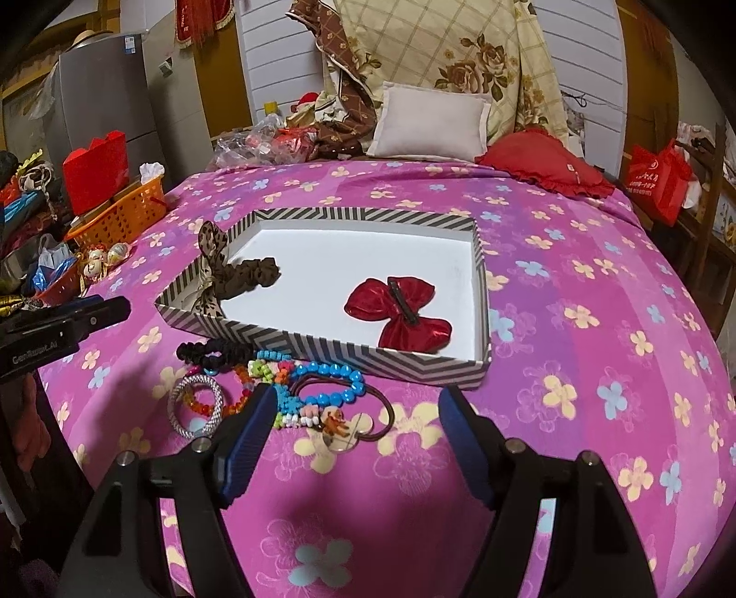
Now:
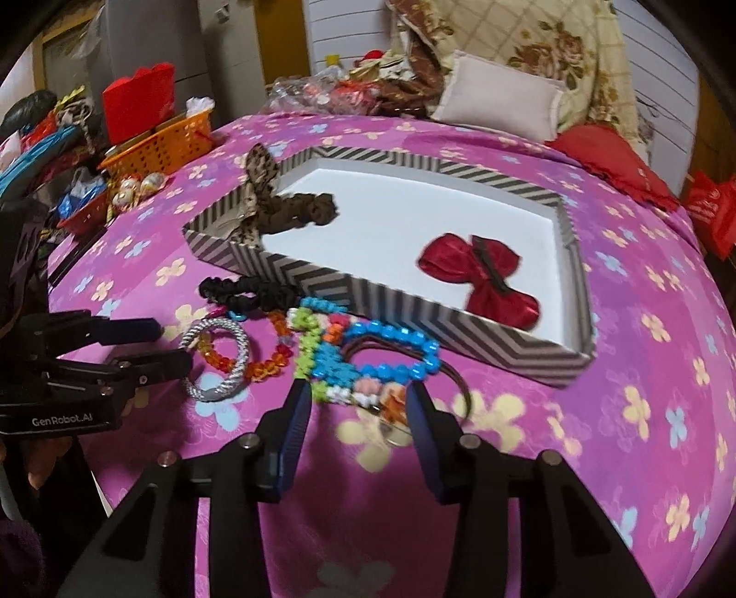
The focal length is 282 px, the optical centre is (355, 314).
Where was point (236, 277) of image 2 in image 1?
[204, 340]
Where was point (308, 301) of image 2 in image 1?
[261, 353]
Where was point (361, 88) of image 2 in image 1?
[298, 134]
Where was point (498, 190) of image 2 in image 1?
[418, 226]
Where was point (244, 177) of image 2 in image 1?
[199, 247]
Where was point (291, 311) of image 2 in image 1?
[250, 363]
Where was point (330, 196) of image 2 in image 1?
[272, 259]
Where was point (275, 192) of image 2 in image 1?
[226, 260]
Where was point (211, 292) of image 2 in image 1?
[187, 355]
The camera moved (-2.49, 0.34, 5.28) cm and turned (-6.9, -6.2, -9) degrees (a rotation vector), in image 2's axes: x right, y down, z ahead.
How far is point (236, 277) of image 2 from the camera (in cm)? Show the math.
In image 1: (204, 340)
Lens distortion: too large to triangulate
Depth by eye ≈ 22.1 cm
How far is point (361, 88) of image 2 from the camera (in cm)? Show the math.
In image 1: (298, 134)
Lens distortion: too large to triangulate
Depth by eye ≈ 77.7 cm
